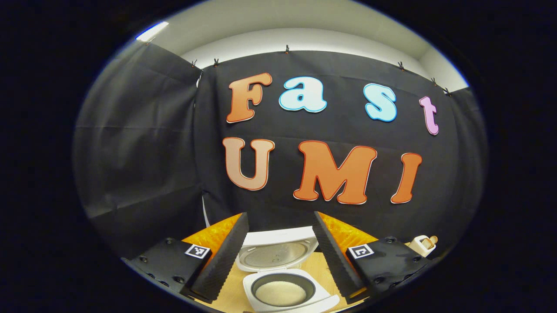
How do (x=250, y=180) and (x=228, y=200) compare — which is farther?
(x=228, y=200)

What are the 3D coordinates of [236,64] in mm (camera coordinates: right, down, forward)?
(-297, -738, 725)

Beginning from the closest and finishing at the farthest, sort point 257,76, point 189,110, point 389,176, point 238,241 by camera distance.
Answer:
point 238,241
point 389,176
point 257,76
point 189,110

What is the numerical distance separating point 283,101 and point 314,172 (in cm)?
41.9

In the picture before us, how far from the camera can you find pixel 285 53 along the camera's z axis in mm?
630

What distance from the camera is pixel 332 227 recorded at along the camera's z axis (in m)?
0.106

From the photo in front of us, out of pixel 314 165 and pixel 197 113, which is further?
pixel 197 113

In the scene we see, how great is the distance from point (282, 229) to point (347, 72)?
1067 millimetres

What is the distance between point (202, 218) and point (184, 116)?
0.848m

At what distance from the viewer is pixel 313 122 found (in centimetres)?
61.0

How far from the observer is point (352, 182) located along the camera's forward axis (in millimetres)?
569

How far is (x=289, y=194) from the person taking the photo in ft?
2.188

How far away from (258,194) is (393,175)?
726 millimetres

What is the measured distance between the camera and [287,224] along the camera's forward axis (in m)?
0.693

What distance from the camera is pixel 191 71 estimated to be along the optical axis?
703mm

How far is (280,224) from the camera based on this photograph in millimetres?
707

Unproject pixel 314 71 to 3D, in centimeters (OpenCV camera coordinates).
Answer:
(19.2, -53.3, 59.6)
